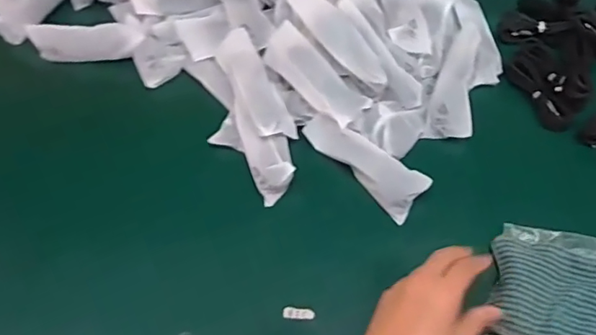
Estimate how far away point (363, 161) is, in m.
0.57
